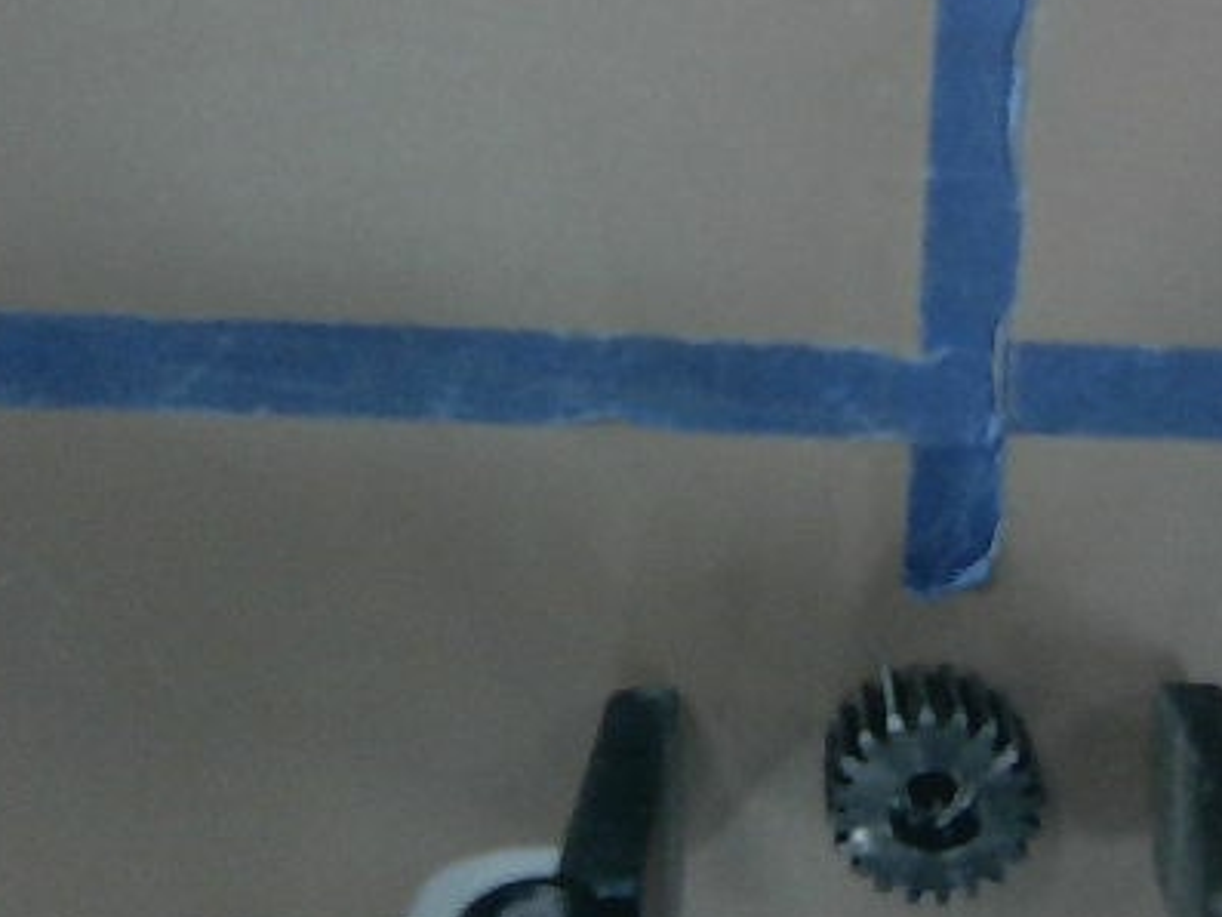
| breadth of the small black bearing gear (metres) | 0.024 |
